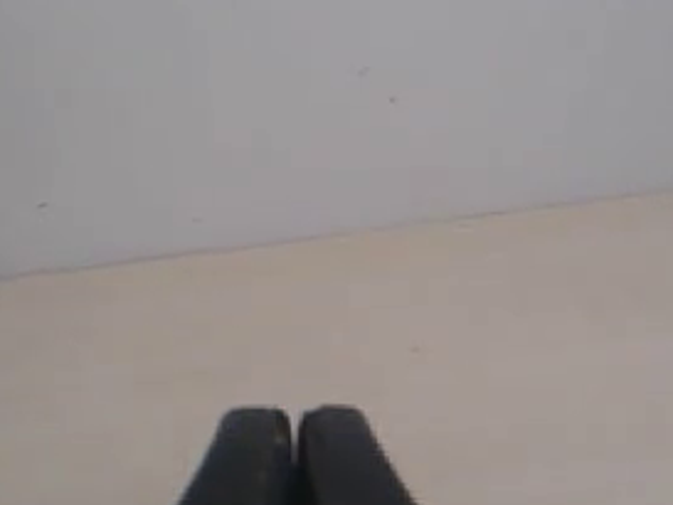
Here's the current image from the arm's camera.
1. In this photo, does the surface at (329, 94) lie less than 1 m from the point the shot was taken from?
yes
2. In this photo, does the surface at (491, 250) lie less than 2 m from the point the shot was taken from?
yes
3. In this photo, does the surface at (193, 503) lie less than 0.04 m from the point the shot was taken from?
no
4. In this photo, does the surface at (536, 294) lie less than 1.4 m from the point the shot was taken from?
yes
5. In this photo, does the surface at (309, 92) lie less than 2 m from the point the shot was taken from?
yes
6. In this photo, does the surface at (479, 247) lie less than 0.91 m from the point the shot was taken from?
yes
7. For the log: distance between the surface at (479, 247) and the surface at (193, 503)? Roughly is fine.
about 0.62 m
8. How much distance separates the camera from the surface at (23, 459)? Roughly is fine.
about 0.55 m
